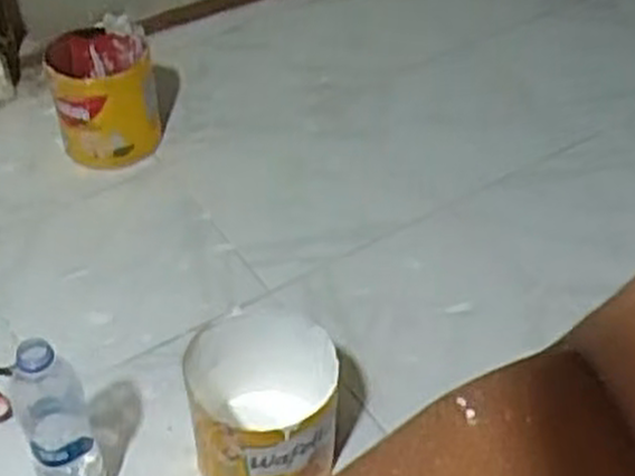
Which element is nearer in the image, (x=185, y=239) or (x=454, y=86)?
(x=185, y=239)

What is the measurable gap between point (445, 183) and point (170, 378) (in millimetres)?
515

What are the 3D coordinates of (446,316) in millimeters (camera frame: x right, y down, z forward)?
(165, 101, 1150)

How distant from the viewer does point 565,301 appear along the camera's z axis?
117.6 cm

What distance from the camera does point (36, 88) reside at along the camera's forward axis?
1506mm

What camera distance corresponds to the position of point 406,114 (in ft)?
4.793

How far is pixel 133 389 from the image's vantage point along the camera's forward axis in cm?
105.7

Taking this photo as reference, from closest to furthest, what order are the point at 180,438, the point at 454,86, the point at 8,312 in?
the point at 180,438, the point at 8,312, the point at 454,86

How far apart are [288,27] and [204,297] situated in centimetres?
71.9

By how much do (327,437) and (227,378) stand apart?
0.164 meters

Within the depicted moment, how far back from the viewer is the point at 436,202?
1.304m

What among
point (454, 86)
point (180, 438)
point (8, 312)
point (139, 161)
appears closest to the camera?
point (180, 438)

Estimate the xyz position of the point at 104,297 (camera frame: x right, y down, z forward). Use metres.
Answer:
(-0.276, 0.077, 1.145)

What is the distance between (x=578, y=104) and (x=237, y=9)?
0.653 m

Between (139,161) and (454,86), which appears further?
(454,86)

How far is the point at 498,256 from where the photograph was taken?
1.244m

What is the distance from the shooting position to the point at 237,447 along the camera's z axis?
837 millimetres

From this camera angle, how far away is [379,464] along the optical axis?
0.968ft

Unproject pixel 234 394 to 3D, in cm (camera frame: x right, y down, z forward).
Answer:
(-9.5, 17.8, 100.8)

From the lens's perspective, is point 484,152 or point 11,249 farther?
point 484,152

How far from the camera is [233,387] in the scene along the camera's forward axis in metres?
1.000

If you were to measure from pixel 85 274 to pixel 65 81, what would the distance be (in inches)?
11.17

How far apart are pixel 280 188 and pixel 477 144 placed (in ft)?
1.055
